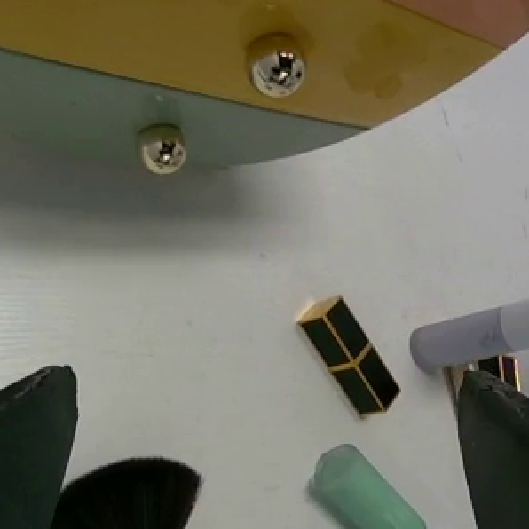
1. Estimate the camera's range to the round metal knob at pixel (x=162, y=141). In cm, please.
That's 30.6 cm.
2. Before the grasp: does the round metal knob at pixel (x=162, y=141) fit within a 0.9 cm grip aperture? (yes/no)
no
